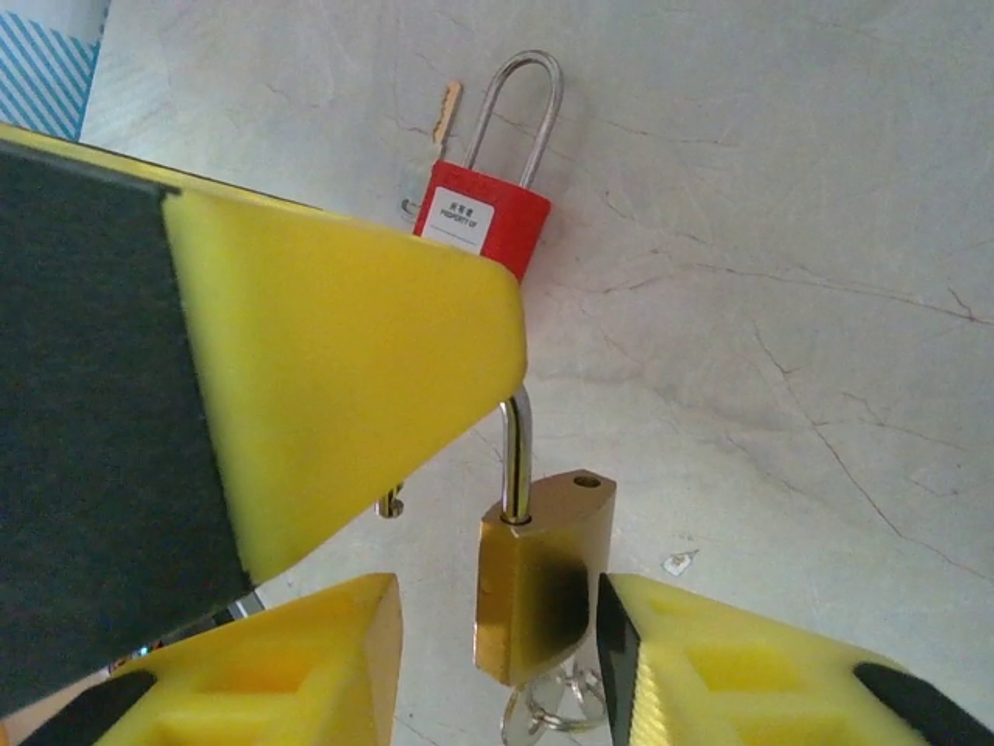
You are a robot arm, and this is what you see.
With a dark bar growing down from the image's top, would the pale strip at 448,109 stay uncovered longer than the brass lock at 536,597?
no
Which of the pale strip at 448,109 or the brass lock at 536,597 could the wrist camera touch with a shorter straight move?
the brass lock
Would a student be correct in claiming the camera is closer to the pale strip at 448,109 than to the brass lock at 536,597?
no
